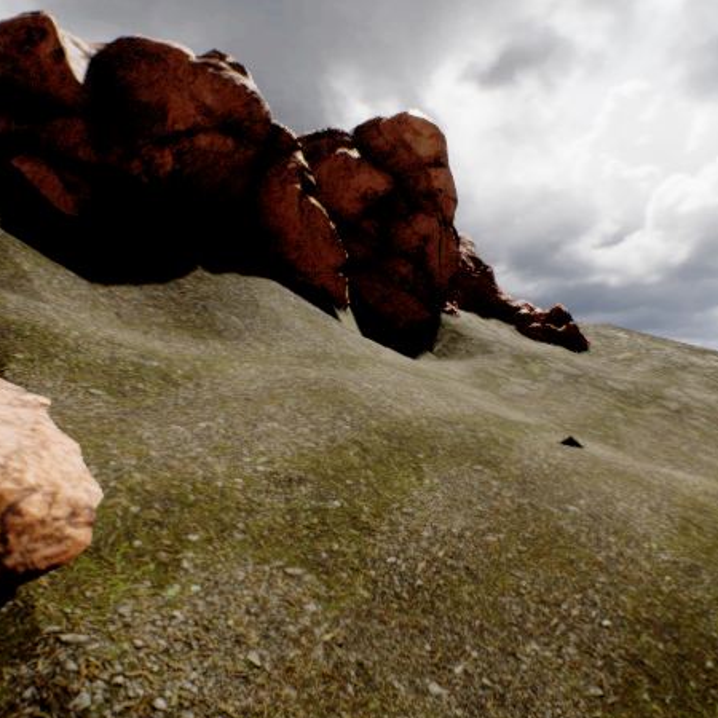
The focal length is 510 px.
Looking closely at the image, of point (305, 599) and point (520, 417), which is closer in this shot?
point (305, 599)

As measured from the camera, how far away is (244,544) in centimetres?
395

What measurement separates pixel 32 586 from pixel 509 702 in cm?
322

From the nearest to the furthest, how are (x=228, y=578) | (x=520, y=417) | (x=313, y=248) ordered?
(x=228, y=578) → (x=520, y=417) → (x=313, y=248)

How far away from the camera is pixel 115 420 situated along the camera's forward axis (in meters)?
5.16

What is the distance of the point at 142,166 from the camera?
1145cm

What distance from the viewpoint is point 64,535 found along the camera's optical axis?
3318mm

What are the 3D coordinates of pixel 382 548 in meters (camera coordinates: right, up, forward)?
(0.22, -1.68, 4.46)

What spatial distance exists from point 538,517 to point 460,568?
1428 mm

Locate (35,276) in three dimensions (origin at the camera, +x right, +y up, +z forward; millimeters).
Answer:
(-4525, 1139, 7647)

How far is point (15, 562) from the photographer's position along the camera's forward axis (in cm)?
299

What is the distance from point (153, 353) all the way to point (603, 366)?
55.8 feet

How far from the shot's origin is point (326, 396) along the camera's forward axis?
6.81 metres

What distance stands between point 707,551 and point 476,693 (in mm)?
4000

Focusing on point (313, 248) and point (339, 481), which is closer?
point (339, 481)

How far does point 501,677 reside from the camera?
368 cm

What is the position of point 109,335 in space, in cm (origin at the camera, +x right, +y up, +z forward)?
(-324, 29, 698)

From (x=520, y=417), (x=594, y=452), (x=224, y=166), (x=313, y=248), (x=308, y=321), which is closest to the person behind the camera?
(x=594, y=452)

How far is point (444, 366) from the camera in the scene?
14.3 m

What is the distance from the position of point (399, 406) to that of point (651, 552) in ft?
11.6

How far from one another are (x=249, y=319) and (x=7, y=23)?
8.46 m

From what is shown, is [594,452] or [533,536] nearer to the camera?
[533,536]

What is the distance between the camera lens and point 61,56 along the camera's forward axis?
1145 cm
